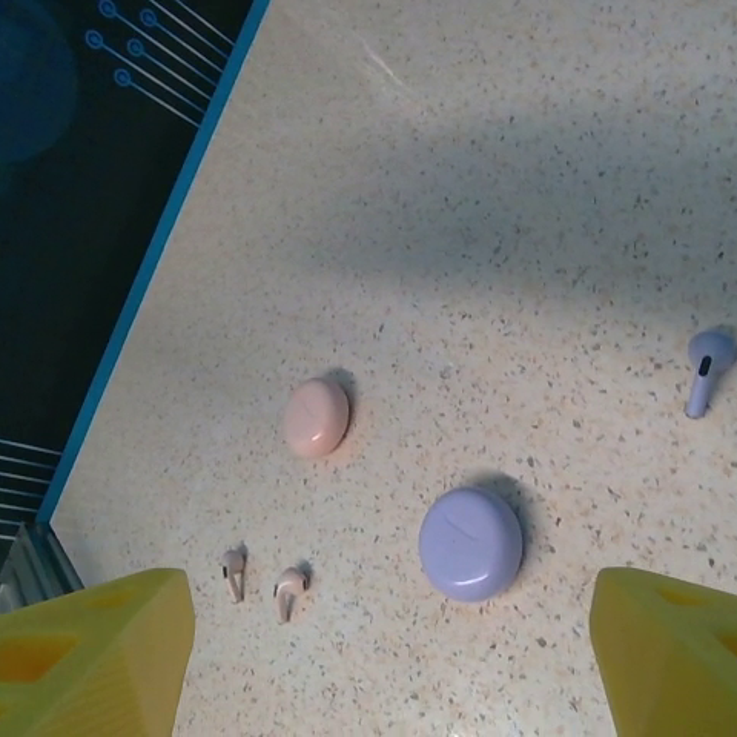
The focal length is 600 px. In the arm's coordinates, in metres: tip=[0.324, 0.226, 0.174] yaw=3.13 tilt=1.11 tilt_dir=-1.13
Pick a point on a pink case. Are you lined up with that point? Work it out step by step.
Pink case: pixel (315, 419)
Spot straight below the gripper: (711, 639)
Gap right in the picture ≈ -0.181 m
Gap up in the picture ≈ 0.127 m
Picture right, in the arm's axes = (cos(yaw), sin(yaw)) = (cos(3.13), sin(3.13)) = (-1.000, 0.012)
Picture up, in the arm's axes = (-sin(yaw), cos(yaw)) = (-0.012, -1.000)
Move = gap right · picture right + gap up · picture up = -0.181 · (-1.000, 0.012) + 0.127 · (-0.012, -1.000) = (0.179, -0.129) m
Target = tip + move = (0.324, 0.226) + (0.179, -0.129) = (0.503, 0.097) m
Length of the move = √(0.179² + (-0.129)²) = 0.221 m
Lined up (within 0.02 m)? 0.221 ≥ 0.02, so no
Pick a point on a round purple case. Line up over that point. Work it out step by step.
Round purple case: pixel (472, 541)
Spot straight below the gripper: (711, 639)
Gap right in the picture ≈ -0.079 m
Gap up in the picture ≈ 0.041 m
Picture right, in the arm's axes = (cos(yaw), sin(yaw)) = (cos(3.13), sin(3.13)) = (-1.000, 0.012)
Picture up, in the arm's axes = (-sin(yaw), cos(yaw)) = (-0.012, -1.000)
Move = gap right · picture right + gap up · picture up = -0.079 · (-1.000, 0.012) + 0.041 · (-0.012, -1.000) = (0.079, -0.042) m
Target = tip + move = (0.324, 0.226) + (0.079, -0.042) = (0.403, 0.184) m
Length of the move = √(0.079² + (-0.042)²) = 0.089 m
Lined up before moving (within 0.02 m)? 0.089 ≥ 0.02, so no
